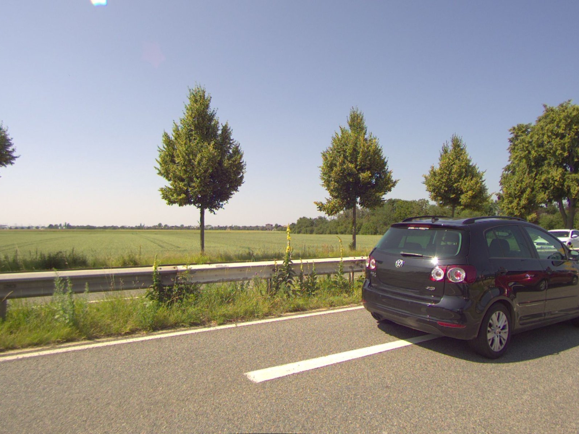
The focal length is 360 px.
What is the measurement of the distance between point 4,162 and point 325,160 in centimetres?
1998

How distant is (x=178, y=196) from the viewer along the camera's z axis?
1922 centimetres

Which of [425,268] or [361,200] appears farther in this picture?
[361,200]

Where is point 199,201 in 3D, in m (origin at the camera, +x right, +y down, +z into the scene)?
(-5.19, -0.85, 20.18)

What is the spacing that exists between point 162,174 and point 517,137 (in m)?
45.4

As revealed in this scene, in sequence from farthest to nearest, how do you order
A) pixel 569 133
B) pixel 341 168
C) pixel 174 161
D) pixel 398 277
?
pixel 569 133 → pixel 341 168 → pixel 174 161 → pixel 398 277

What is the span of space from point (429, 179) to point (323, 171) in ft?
37.5

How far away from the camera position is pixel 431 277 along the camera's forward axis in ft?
12.9

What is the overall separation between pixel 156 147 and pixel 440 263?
2006cm

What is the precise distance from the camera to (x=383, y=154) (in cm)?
2789

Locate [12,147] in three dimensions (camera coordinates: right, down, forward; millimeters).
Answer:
(-13087, -3145, 16130)

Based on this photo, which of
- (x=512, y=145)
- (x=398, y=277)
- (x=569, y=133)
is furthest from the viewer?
(x=512, y=145)

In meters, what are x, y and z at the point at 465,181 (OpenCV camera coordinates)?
(15.23, -2.94, 31.97)

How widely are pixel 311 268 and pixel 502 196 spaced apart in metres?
43.0

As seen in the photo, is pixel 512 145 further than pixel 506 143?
No

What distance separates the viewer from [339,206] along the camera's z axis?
28.9m

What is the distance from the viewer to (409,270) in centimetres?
421

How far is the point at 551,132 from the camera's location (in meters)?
46.2

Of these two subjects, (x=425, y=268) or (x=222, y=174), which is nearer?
(x=425, y=268)

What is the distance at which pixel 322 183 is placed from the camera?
95.5ft

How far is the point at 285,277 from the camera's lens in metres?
6.67

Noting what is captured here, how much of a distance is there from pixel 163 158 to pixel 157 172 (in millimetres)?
829

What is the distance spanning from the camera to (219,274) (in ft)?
19.5
